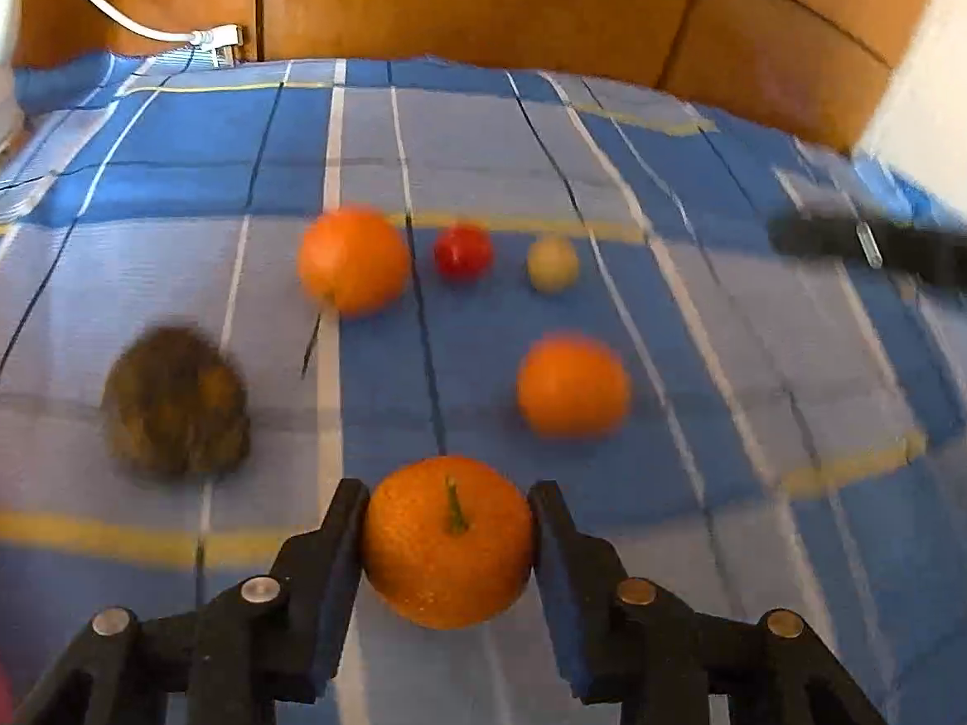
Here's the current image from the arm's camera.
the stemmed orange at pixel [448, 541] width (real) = 3.5 centimetres
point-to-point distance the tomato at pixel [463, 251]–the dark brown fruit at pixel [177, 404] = 12.7 centimetres
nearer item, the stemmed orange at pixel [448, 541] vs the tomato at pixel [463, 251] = The stemmed orange
